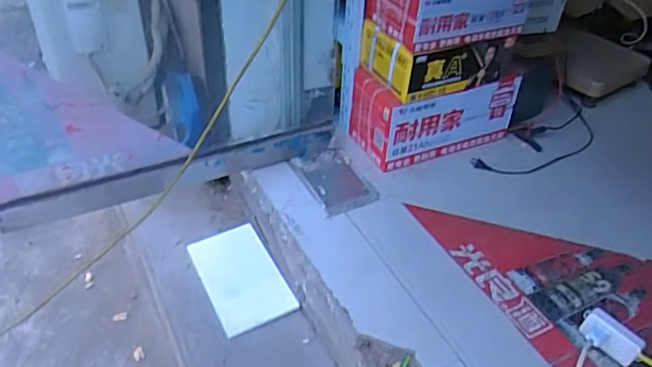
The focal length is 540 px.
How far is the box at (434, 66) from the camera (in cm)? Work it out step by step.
Endpoints: (360, 55), (501, 73)
Actual size ≈ 34.9 cm
Apparent size = √((501 - 360)² + (73 - 55)²) = 142 px
Depth = focal length · actual size / apparent size = 540 · 34.9 / 142 = 132.7 cm
